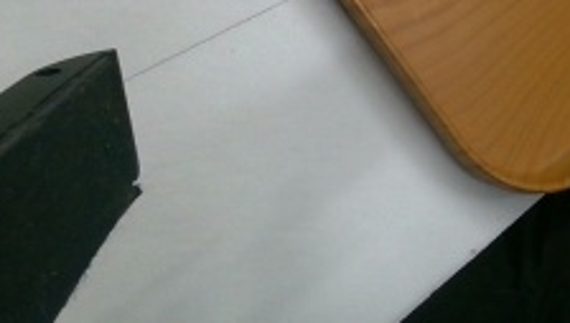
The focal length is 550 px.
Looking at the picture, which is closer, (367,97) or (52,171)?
(52,171)

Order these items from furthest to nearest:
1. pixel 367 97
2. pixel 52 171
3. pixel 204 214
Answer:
pixel 367 97 > pixel 204 214 > pixel 52 171

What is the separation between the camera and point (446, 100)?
0.186 meters

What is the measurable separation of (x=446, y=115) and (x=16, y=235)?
145mm

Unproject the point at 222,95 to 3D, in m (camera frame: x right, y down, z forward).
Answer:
(-0.019, -0.021, 0.177)

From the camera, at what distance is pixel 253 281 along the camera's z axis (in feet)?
0.533

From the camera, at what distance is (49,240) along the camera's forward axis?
7.6 centimetres

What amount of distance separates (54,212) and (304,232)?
0.100 metres

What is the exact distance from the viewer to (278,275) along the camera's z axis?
0.538 ft

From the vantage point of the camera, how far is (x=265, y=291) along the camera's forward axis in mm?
162

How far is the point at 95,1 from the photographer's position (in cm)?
17.9

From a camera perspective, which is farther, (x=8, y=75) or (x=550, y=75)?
(x=550, y=75)

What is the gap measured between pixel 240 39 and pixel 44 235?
121 mm

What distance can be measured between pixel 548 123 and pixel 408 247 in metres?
0.072

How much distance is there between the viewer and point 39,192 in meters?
0.073

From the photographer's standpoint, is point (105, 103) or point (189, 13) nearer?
point (105, 103)

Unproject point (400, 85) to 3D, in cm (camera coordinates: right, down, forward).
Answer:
(4.1, -2.7, 18.9)

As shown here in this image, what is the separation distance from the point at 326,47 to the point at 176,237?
0.080 metres

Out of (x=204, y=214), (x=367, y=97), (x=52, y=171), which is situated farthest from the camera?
(x=367, y=97)

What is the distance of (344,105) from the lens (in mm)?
183

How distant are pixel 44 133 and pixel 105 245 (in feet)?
0.303

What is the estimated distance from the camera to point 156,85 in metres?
0.175

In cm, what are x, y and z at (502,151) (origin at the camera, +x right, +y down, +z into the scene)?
(7.6, -0.3, 18.4)
